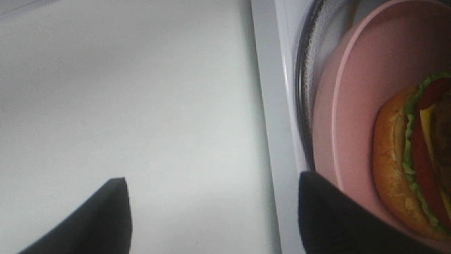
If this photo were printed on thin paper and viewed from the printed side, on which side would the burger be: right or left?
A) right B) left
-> A
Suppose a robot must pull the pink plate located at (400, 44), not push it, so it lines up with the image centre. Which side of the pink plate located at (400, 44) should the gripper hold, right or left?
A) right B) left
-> B
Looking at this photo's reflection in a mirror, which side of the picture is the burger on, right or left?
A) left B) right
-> A
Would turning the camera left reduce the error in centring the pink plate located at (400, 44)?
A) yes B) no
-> B
